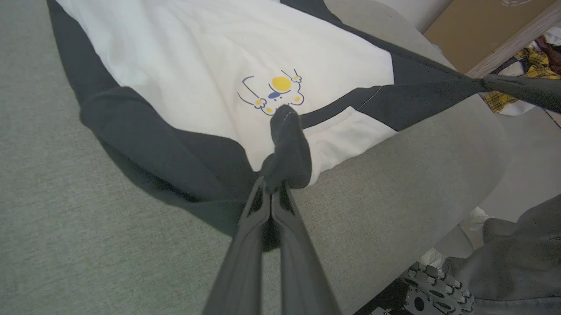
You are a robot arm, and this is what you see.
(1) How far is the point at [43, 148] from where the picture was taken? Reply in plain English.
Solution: The z-distance from the camera to the point at [43, 148] is 16.4cm.
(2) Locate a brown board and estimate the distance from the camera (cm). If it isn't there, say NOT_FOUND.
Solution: [481, 26], 74.5cm
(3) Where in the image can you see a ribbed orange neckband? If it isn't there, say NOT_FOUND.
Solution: NOT_FOUND
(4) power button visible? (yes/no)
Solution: no
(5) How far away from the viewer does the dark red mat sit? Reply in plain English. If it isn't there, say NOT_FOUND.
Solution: NOT_FOUND
